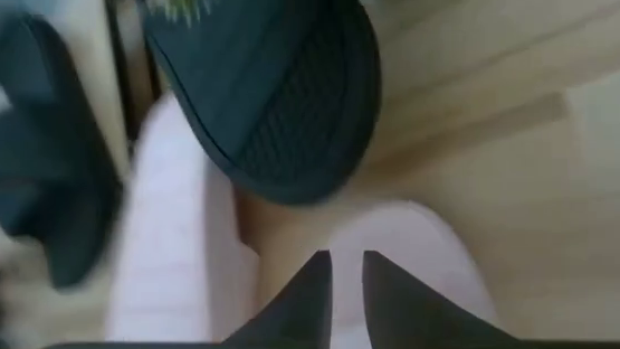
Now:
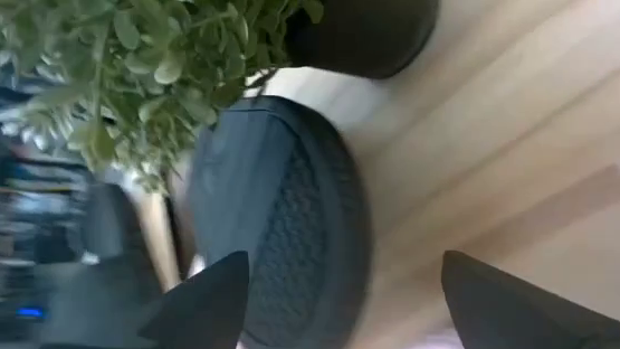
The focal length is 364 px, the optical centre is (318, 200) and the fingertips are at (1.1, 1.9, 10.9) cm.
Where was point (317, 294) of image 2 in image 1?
[317, 160]
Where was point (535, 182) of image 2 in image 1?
[499, 96]
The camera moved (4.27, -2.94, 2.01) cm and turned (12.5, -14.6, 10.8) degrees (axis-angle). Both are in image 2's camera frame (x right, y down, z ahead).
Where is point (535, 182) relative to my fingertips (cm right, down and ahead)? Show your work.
In image 1: (499, 96)
Lens distortion: small
Without the rotation = (499, 96) rotated by (-12.5, 14.6, -10.8) degrees = (600, 123)
Parallax in x = 600 − 535 = 65 px
Pixels from centre = 600 − 318 = 282 px
Depth = (focal length × move right − pixels from centre × move ahead) / parallax = (364 × 4.27 − 282 × 2.01) / 65 = (1554.28 − 566.82) / 65 = 987.46 / 65 = 15.2 cm
Right of the camera = (x − centre x) × depth / focal length = (535 − 318) × 15.2 / 364 = 9.1 cm
Down from the camera = (y − centre y) × depth / focal length = (182 − 200) × 15.2 / 364 = -0.8 cm
Offset = (right, down, depth) − fingertips = (9.1, -0.8, 15.2) − (1.1, 1.9, 10.9) = (8.0, -2.7, 4.3) cm
Would closing now pinch that exact spot? no
